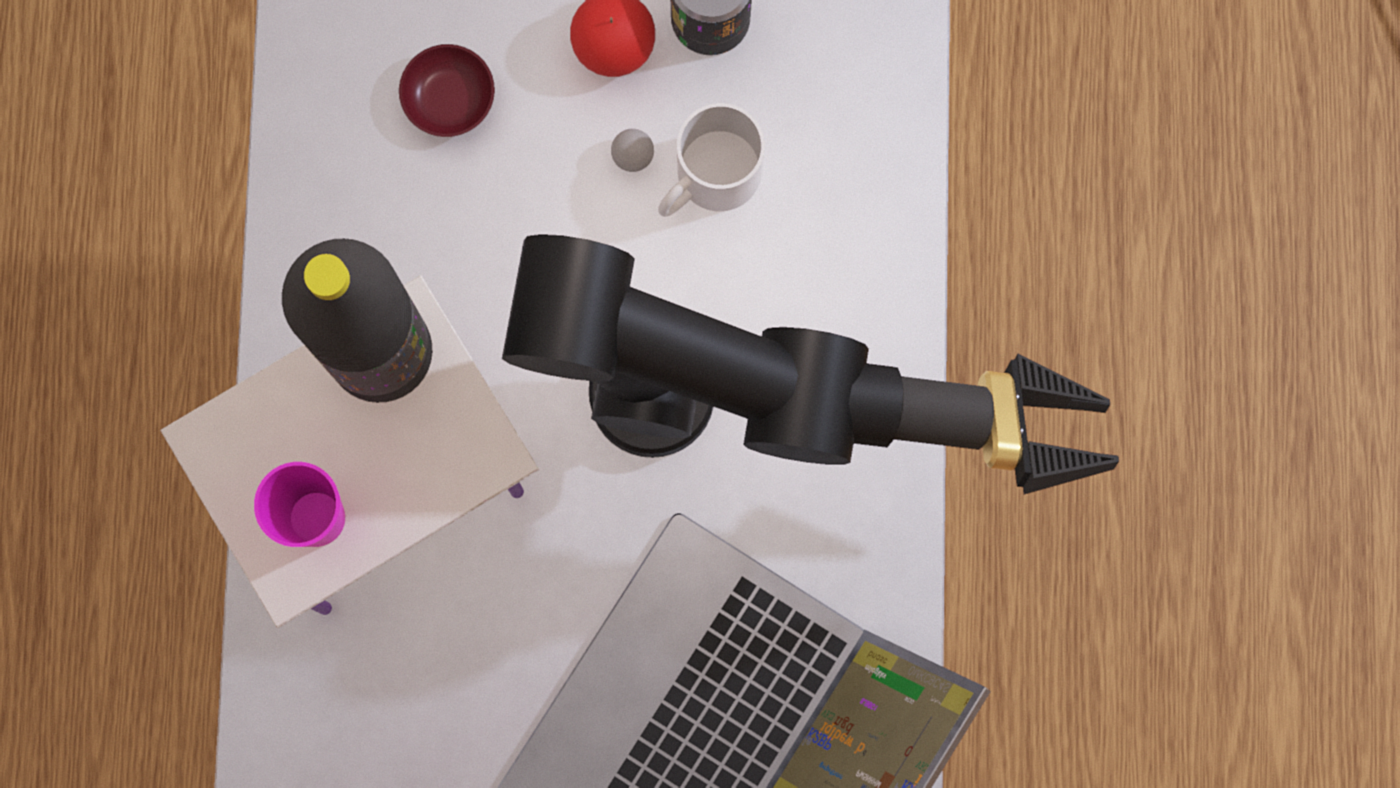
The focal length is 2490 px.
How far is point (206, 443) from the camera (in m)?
2.055
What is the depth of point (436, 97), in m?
2.293
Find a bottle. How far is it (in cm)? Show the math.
Position in the image: (357, 319)
Edge pixels: (310, 351), (406, 291)
Apparent size = sqrt((406 - 310)^2 + (351 - 291)^2) = 113 px
True size ≈ 8.3 cm
Distance from the camera = focal length * true size / apparent size = 2490 * 8.3 / 113 = 182.9 cm
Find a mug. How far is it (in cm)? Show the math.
Position in the image: (716, 160)
Edge pixels: (705, 208), (734, 105)
Apparent size = sqrt((734 - 705)^2 + (208 - 105)^2) = 107 px
True size ≈ 9.6 cm
Distance from the camera = focal length * true size / apparent size = 2490 * 9.6 / 107 = 223.4 cm
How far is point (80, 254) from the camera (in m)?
3.213
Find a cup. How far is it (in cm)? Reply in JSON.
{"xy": [299, 506], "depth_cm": 204.3}
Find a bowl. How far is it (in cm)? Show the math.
Position in the image: (446, 90)
Edge pixels: (399, 90), (494, 90)
Apparent size = 494 - 399 = 95 px
True size ≈ 8.7 cm
Distance from the camera = focal length * true size / apparent size = 2490 * 8.7 / 95 = 228.0 cm
